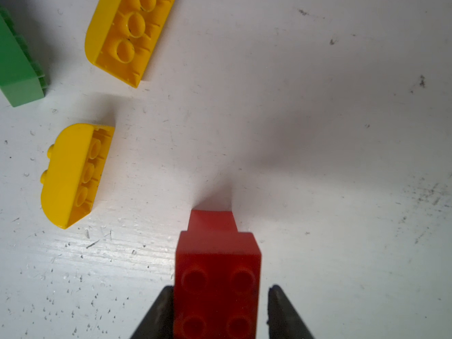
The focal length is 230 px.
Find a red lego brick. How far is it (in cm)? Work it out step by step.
Pixel: (218, 253)
Endpoints: (174, 291), (258, 295)
Size in the image = √((258 - 174)² + (295 - 291)²) = 84 px
Actual size ≈ 3.0 cm
Depth = focal length · actual size / size in the image = 230 · 3.0 / 84 = 8.2 cm
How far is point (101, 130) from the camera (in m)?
0.149
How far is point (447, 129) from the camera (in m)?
0.182
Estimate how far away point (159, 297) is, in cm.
8.6
